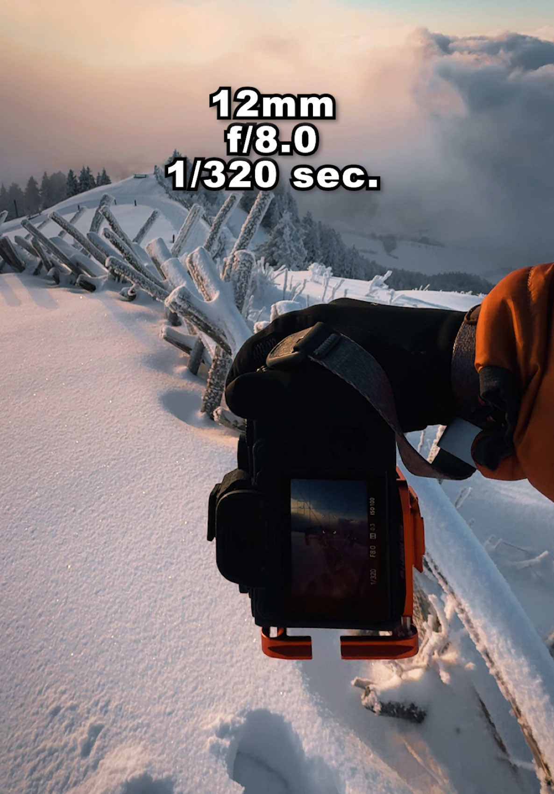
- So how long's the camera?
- 15.7 cm
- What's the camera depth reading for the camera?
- 29.9 cm
